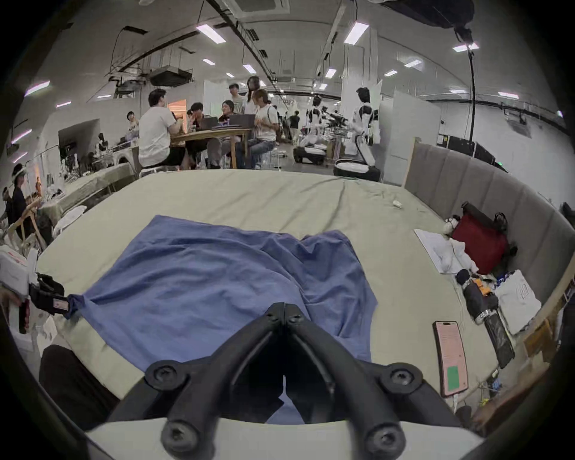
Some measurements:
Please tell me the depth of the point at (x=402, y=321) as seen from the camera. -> That's 24.1 centimeters.
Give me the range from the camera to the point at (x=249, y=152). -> Its depth is about 198.9 centimeters.
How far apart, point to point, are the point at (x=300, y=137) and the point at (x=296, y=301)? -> Roughly 392.5 centimeters in a straight line.
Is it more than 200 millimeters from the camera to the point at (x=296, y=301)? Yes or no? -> Yes
